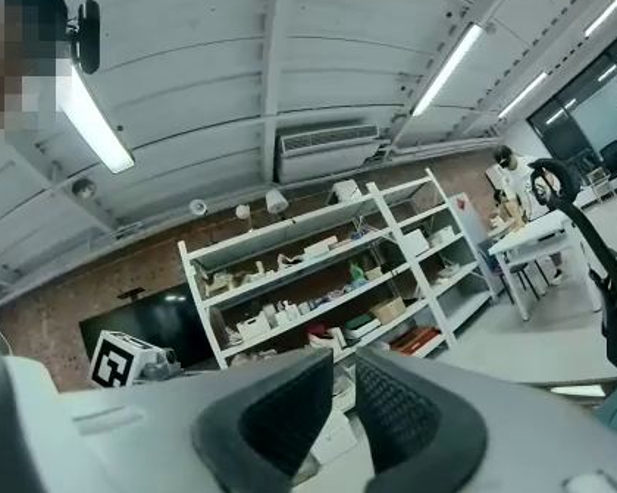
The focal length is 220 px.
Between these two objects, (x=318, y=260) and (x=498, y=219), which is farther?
(x=498, y=219)

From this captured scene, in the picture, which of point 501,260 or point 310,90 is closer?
point 501,260

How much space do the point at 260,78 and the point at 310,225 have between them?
4.722 ft

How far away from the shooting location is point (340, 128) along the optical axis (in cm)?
224.7

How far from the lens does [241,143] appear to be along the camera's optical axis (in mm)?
2206

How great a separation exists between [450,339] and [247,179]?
303.1 centimetres

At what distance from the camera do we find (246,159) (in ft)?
8.072

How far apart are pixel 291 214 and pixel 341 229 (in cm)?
64.4

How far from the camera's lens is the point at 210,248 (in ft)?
6.072

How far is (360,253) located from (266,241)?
1.182m

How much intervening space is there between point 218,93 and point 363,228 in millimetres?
2069

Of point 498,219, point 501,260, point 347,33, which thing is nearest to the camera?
point 347,33

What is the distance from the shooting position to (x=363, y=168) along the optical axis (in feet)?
9.863

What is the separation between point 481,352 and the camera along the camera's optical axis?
1453 millimetres

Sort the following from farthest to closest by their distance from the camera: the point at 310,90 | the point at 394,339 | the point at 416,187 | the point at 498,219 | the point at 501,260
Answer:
1. the point at 498,219
2. the point at 416,187
3. the point at 394,339
4. the point at 310,90
5. the point at 501,260

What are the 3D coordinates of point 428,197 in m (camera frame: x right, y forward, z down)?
(1.851, 3.074, -0.772)

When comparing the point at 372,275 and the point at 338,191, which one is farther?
the point at 338,191

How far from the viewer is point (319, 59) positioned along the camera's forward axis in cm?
155.4

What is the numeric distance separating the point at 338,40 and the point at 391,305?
7.803 ft

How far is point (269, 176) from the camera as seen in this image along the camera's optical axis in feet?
8.800

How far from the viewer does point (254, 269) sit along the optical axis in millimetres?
2381

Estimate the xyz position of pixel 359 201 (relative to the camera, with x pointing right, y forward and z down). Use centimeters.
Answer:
(52.2, 223.2, -46.9)

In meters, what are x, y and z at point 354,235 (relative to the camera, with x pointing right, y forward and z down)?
(0.451, 2.132, -0.107)
